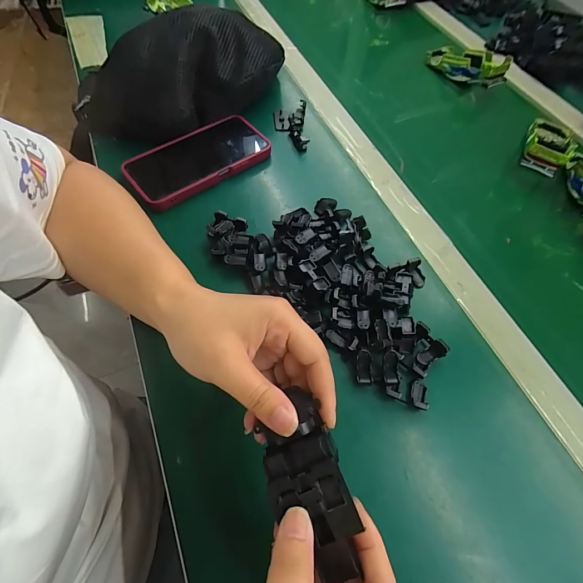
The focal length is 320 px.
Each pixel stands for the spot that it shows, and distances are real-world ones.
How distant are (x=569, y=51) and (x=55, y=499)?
0.837 metres

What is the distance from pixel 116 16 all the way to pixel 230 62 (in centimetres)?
38.9

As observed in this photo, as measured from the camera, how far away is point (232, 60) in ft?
1.306

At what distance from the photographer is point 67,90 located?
0.719 meters

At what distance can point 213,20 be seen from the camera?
0.387m

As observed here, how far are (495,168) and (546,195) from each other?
73 mm

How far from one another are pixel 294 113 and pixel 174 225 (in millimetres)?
238

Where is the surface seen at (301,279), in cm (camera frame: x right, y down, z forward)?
(1.0, -1.1, 30.3)

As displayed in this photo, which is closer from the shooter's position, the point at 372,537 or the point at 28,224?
the point at 372,537

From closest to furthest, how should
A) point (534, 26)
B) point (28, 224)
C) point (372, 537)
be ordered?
1. point (372, 537)
2. point (28, 224)
3. point (534, 26)

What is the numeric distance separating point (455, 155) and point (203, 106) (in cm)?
33.2

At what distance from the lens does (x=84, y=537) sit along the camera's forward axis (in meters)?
0.264

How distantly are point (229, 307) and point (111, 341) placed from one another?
101.1 cm

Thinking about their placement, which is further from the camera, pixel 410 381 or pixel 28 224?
pixel 410 381

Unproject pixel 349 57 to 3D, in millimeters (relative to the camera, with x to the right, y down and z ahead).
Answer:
(133, -534, 734)

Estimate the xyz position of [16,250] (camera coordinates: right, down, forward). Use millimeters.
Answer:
(-201, -30, 235)

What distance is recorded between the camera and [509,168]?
428 mm

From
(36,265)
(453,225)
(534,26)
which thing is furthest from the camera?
(534,26)

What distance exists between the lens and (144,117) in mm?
396

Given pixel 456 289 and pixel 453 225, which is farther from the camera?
pixel 453 225

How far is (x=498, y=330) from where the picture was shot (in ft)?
1.009

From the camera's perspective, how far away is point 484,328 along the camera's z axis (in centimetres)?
30.9

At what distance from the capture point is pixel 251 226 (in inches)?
14.08
